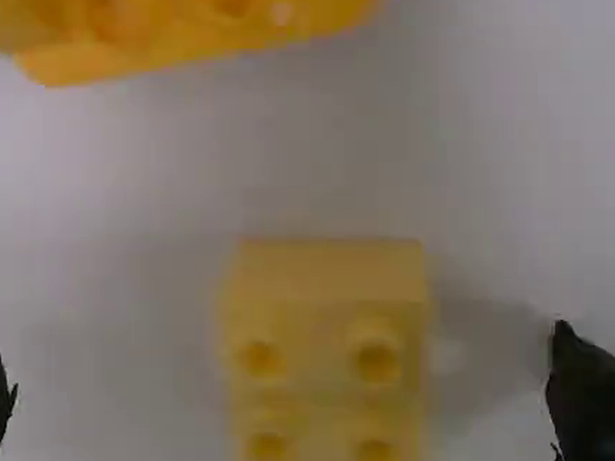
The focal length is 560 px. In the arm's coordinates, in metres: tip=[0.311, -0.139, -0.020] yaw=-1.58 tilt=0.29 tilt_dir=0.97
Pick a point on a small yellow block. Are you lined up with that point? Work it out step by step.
Small yellow block: at (327, 376)
Going straight down, the gripper lands at: (279, 370)
Gap right in the picture ~ 0.009 m
Gap up in the picture ~ 0.007 m
Picture right, in the arm's axes = (cos(yaw), sin(yaw)) = (cos(-1.58), sin(-1.58)) = (-0.009, -1.000)
Picture up, in the arm's axes = (-sin(yaw), cos(yaw)) = (1.000, -0.009)
Move = gap right * picture right + gap up * picture up = 0.009 * (-0.009, -1.000) + 0.007 * (1.000, -0.009) = (0.007, -0.009) m
New position = tip + move = (0.311, -0.139) + (0.007, -0.009) = (0.318, -0.148) m
Distance to move = sqrt(0.007**2 + (-0.009)**2) = 0.011 m
Lined up (within 0.02 m)? 0.011 < 0.02, so yes
